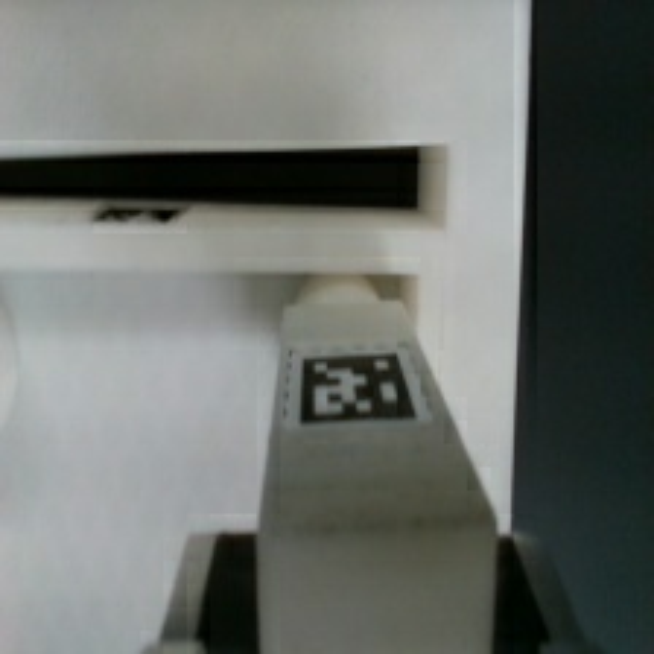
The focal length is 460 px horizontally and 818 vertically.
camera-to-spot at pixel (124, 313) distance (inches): 5.5
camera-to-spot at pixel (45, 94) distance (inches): 4.2
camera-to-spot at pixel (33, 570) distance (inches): 5.8
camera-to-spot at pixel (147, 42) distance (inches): 4.1
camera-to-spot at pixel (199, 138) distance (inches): 4.3
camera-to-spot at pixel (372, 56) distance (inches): 4.3
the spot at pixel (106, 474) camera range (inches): 5.7
